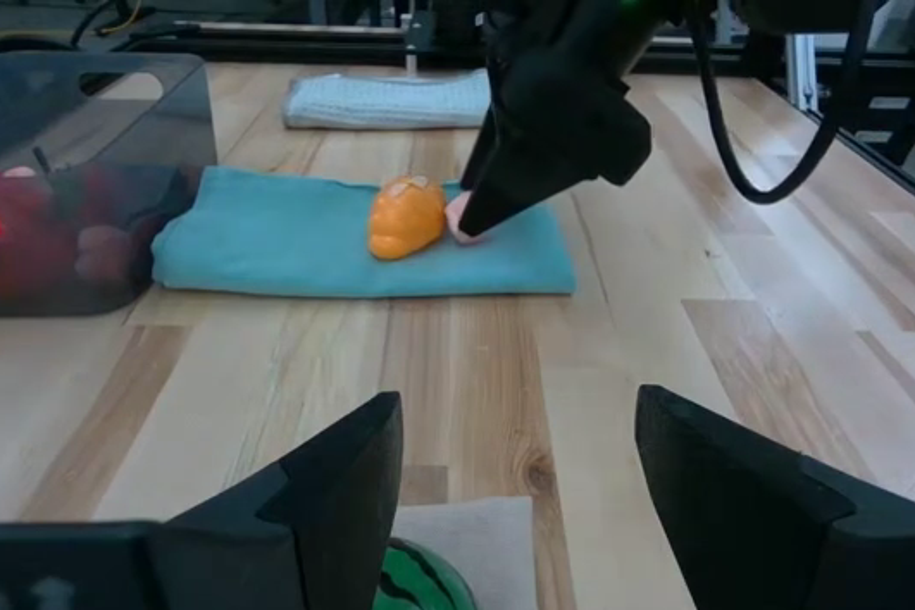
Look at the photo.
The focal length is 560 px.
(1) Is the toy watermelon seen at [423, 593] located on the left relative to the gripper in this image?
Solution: yes
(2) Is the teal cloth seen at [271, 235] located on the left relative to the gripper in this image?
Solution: yes
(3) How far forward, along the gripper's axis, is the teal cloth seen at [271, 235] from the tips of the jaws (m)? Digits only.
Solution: 0.233
